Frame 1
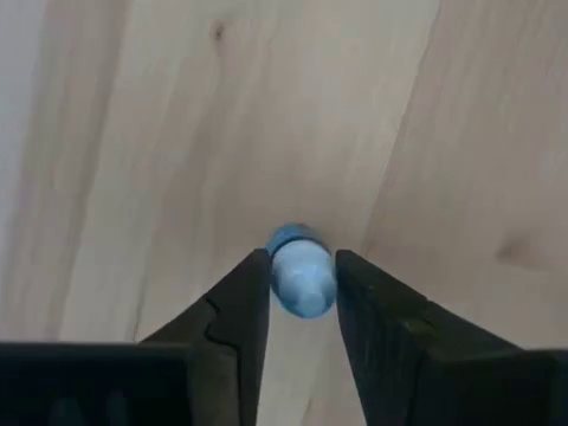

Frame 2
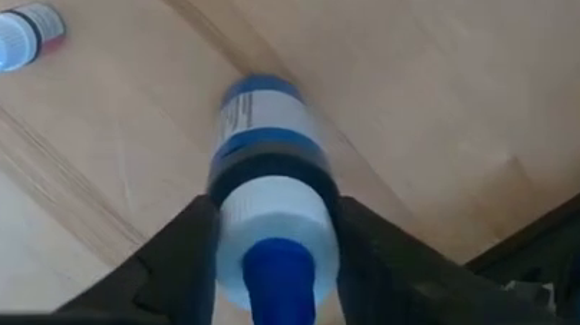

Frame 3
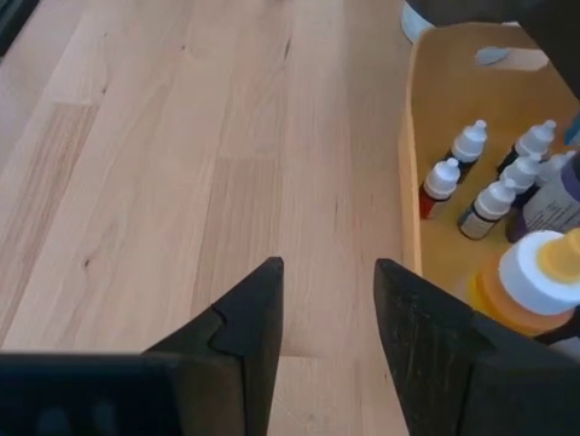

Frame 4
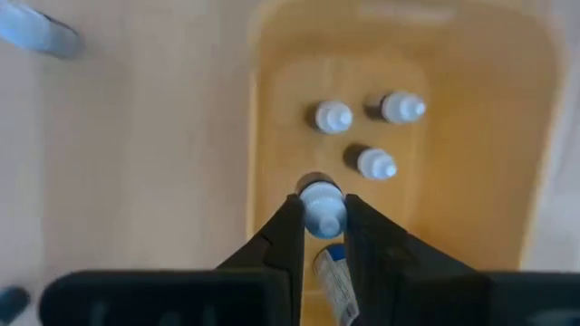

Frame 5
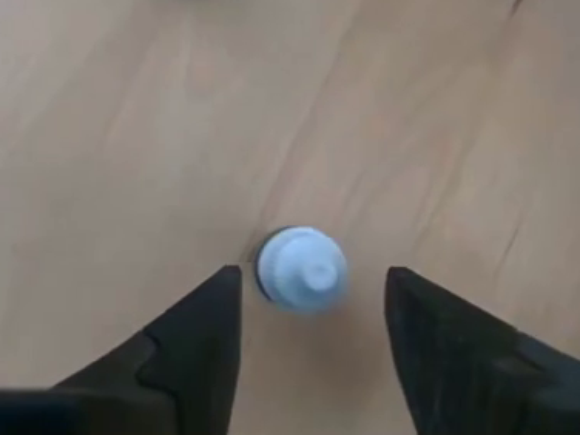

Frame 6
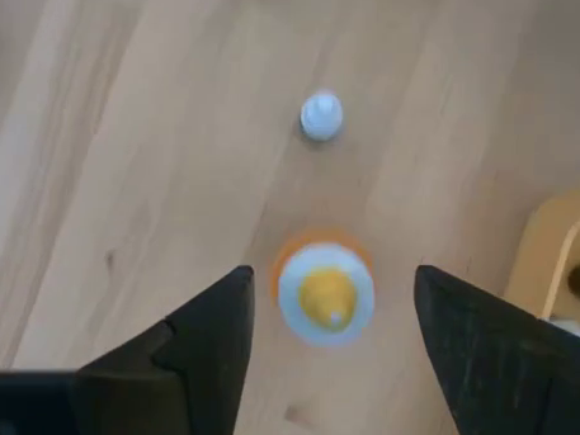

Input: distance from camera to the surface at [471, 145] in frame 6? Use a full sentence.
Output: The distance from the camera to the surface at [471, 145] in frame 6 is 20 centimeters.
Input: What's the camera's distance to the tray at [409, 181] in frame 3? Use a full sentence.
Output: The distance from the camera to the tray at [409, 181] in frame 3 is 21 centimeters.
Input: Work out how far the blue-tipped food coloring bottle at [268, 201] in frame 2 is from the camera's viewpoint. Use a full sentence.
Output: The blue-tipped food coloring bottle at [268, 201] in frame 2 sits 9 centimeters from the camera.
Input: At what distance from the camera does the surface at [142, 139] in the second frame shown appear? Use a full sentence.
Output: Judging by eye, the surface at [142, 139] in the second frame shown is 18 centimeters from the camera.
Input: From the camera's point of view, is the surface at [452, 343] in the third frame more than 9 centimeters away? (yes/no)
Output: no
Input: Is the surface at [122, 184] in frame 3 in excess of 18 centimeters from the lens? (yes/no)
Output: yes
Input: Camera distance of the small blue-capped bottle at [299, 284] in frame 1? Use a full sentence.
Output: The picture puts the small blue-capped bottle at [299, 284] in frame 1 at a depth of 10 centimeters.
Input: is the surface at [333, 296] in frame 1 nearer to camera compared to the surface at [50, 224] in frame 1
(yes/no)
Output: yes
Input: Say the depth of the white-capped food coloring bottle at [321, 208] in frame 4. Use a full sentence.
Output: Relative to the camera, the white-capped food coloring bottle at [321, 208] in frame 4 sits at a depth of 10 centimeters.
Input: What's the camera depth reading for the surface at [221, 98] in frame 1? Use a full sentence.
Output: The camera depth at the surface at [221, 98] in frame 1 is 12 centimeters.
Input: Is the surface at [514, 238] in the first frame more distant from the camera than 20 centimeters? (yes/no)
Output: no
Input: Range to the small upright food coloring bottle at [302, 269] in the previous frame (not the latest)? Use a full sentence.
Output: The z-distance from the camera to the small upright food coloring bottle at [302, 269] in the previous frame (not the latest) is 11 centimeters.
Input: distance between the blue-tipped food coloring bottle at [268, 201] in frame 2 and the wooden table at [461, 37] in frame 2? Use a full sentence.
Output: The distance of the blue-tipped food coloring bottle at [268, 201] in frame 2 from the wooden table at [461, 37] in frame 2 is about 12 centimeters.
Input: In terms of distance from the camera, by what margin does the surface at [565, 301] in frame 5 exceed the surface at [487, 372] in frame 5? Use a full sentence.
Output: The surface at [565, 301] in frame 5 is more remote from the camera than the surface at [487, 372] in frame 5 by 7 centimeters.
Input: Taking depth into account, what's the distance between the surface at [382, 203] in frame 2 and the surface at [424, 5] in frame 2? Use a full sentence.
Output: Going straight from the surface at [382, 203] in frame 2 to the surface at [424, 5] in frame 2 covers 8 centimeters.
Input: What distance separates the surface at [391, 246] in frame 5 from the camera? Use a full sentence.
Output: The range from the camera to the surface at [391, 246] in frame 5 is 14 centimeters.
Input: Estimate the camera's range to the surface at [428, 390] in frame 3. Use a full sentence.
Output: In camera coordinates, the surface at [428, 390] in frame 3 has a depth of 8 centimeters.
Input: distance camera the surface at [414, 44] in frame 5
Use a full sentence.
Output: From where the picture was taken, the surface at [414, 44] in frame 5 is about 14 centimeters away.
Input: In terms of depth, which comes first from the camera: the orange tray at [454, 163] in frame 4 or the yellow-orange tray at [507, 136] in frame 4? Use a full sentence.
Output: Measured from the camera, the closer of the orange tray at [454, 163] in frame 4 and the yellow-orange tray at [507, 136] in frame 4 is the yellow-orange tray.
